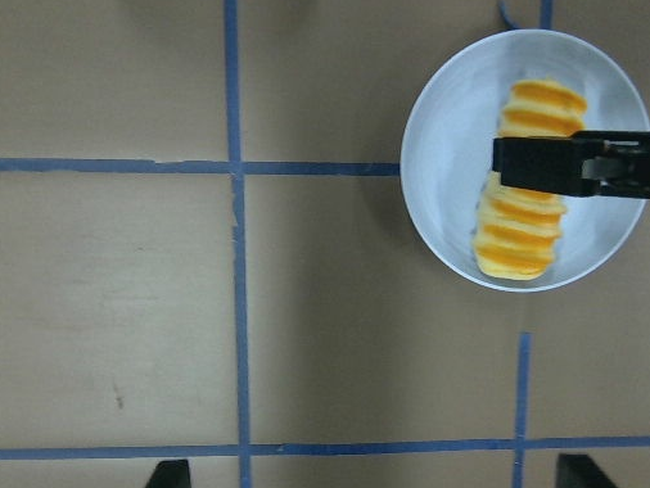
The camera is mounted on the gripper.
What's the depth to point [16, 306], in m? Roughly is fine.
I'd say 0.49 meters.

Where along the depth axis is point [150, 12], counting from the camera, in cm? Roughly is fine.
It's about 45 centimeters away.

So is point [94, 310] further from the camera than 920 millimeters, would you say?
Nope

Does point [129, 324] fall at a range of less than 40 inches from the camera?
Yep

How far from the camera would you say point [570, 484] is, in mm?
It's roughly 136 millimeters from the lens.

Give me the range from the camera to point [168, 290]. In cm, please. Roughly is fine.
Depth: 49 centimeters.

